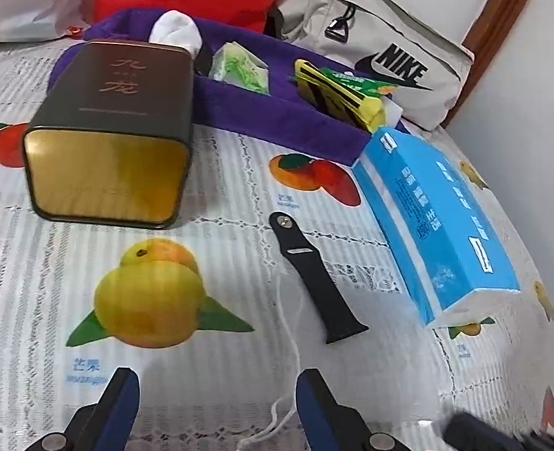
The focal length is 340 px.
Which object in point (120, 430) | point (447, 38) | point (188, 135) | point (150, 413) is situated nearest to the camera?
point (120, 430)

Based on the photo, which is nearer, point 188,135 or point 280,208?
point 188,135

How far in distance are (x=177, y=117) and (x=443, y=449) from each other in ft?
0.782

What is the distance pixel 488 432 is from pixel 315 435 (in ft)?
0.420

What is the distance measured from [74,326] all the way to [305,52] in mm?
428

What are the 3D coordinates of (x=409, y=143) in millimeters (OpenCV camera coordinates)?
(112, -71, 266)

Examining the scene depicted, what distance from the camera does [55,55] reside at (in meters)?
0.275

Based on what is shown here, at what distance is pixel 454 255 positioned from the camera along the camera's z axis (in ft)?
0.648

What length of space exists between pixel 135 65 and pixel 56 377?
0.170 meters

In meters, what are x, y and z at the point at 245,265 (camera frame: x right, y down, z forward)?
(-0.017, 0.022, 0.188)

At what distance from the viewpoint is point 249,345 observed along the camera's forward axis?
6.15 inches

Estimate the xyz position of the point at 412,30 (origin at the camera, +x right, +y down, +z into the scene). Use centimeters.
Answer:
(21.8, -30.7, 43.8)

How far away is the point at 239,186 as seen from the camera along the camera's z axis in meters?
0.231

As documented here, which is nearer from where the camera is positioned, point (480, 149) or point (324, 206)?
point (324, 206)

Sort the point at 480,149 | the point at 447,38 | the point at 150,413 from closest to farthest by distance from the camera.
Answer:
1. the point at 150,413
2. the point at 447,38
3. the point at 480,149

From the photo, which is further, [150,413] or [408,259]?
[408,259]

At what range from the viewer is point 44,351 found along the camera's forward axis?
0.367 ft

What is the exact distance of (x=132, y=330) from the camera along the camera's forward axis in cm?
13.7

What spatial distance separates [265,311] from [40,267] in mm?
118

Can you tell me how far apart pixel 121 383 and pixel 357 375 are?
0.127 meters

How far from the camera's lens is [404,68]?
454 millimetres

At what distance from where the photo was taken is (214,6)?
0.374 meters

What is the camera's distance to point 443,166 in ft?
0.870
